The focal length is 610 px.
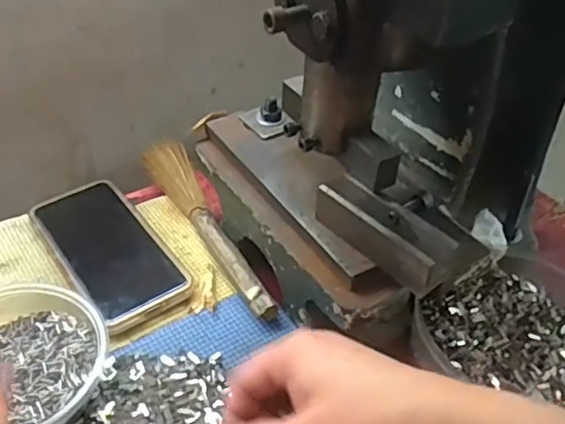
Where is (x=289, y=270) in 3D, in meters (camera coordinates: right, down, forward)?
(0.005, 0.040, 0.421)

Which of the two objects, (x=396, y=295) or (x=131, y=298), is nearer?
(x=396, y=295)

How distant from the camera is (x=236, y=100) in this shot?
0.717 metres

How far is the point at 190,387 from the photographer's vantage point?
1.268ft

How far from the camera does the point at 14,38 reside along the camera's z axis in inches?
22.76

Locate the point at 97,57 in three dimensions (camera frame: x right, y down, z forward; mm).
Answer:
(-192, -160, 623)

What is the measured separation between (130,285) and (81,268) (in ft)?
0.138

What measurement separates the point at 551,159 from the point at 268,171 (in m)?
0.605

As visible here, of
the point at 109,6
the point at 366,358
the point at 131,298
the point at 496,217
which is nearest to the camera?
the point at 366,358

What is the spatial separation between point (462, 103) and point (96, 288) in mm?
292

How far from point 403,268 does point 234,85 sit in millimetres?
406

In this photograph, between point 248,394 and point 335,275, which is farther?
point 335,275

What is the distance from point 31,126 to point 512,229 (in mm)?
480

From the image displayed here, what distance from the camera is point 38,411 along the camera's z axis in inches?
13.81

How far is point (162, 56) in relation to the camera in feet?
2.149

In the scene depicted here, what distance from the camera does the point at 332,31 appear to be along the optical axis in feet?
1.089

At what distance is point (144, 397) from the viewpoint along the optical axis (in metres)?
0.376

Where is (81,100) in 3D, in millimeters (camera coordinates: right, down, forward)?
(-215, -119, 640)

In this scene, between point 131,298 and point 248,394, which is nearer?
point 248,394

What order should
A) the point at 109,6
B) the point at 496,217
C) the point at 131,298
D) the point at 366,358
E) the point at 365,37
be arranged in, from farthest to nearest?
the point at 109,6
the point at 496,217
the point at 131,298
the point at 365,37
the point at 366,358

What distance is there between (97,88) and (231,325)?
33.5cm

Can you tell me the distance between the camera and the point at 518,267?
0.481 meters

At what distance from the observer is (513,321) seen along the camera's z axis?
1.470 feet
